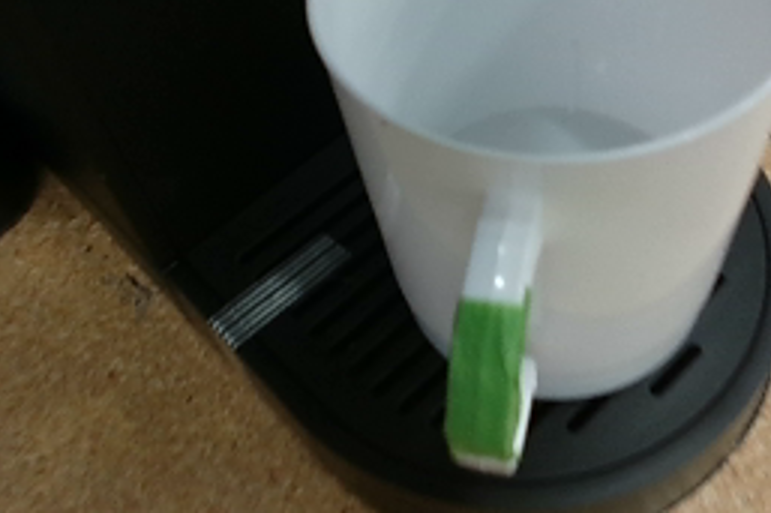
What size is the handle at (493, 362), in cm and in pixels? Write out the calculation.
Actual size ≈ 3.5 cm
Opposite edges: (484, 469), (509, 191)
Apparent size = √((509 - 484)² + (469 - 191)²) = 279 px
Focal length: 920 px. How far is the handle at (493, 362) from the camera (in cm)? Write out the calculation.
Distance from the camera = focal length × actual size / apparent size = 920 × 3.5 / 279 = 11.5 cm
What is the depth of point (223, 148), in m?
0.198
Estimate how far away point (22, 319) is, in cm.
23.6
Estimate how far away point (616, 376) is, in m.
0.172
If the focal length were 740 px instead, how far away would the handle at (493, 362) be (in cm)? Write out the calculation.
Distance from the camera = focal length × actual size / apparent size = 740 × 3.5 / 279 = 9.3 cm
